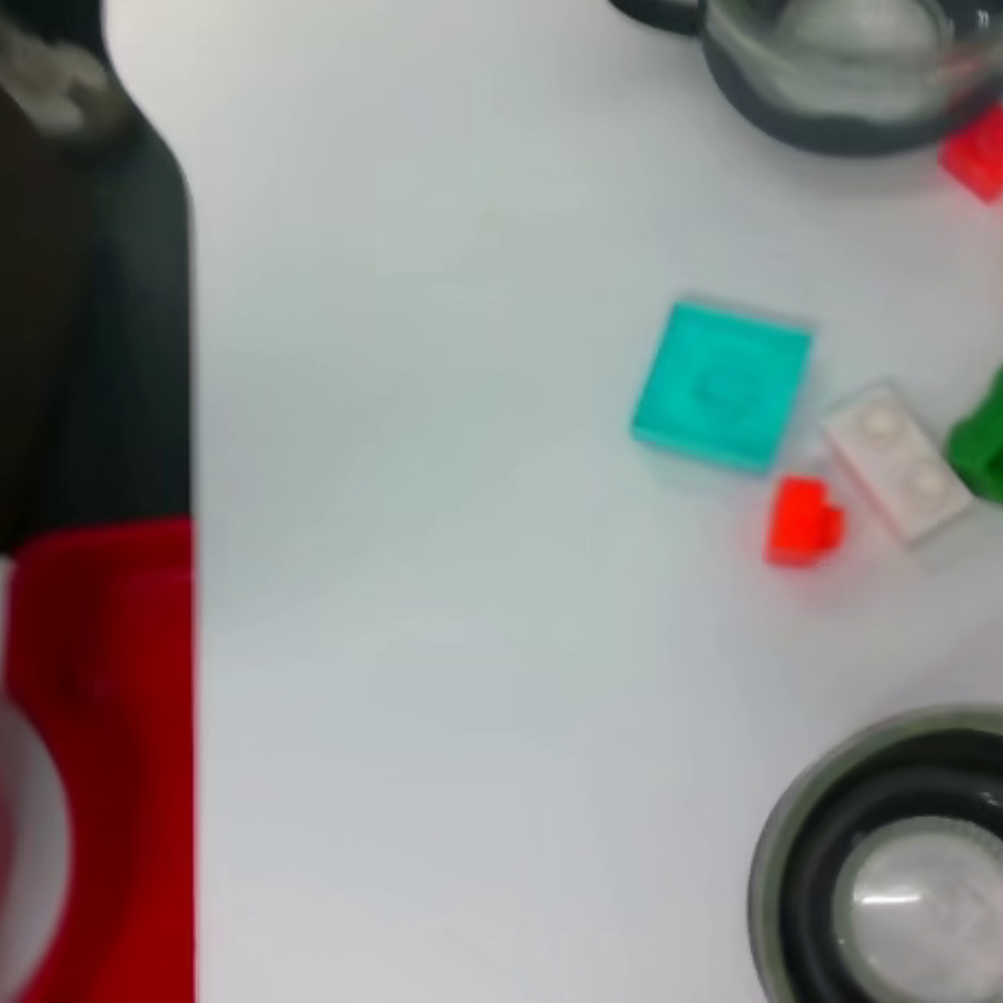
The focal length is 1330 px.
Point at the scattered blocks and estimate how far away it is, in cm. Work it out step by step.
Location: (725, 380)
Opposite edges: (699, 460), (742, 315)
Apparent span = √((742 - 699)² + (460 - 315)²) = 151 px
Physical span ≈ 3.5 cm
Depth = focal length · physical span / apparent span = 1330 · 3.5 / 151 = 30.8 cm
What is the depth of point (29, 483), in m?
1.039
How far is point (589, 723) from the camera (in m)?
0.292
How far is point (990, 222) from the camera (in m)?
0.303
